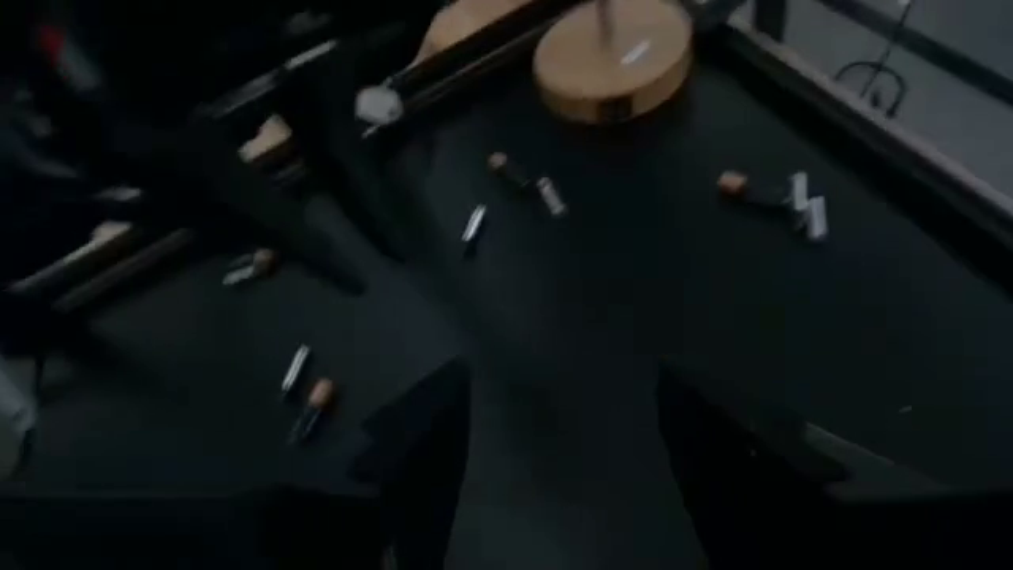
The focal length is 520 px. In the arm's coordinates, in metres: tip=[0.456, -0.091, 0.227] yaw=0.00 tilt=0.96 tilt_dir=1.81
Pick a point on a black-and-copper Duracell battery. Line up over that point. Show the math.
Black-and-copper Duracell battery: at (322, 396)
Spot straight below the gripper: (653, 521)
Error right in the picture: about -0.232 m
Error up in the picture: about 0.093 m
Picture right, in the arm's axes = (cos(yaw), sin(yaw)) = (cos(0.00), sin(0.00)) = (1.000, 0.000)
Picture up, in the arm's axes = (-sin(yaw), cos(yaw)) = (0.000, 1.000)
Move = error right * picture right + error up * picture up = -0.232 * (1.000, 0.000) + 0.093 * (0.000, 1.000) = (-0.232, 0.093) m
New position = tip + move = (0.456, -0.091) + (-0.232, 0.093) = (0.224, 0.002) m
Distance to move = sqrt((-0.232)^2 + 0.093^2) = 0.250 m
Already lined up (within 0.02 m)? 0.250 >= 0.02, so no
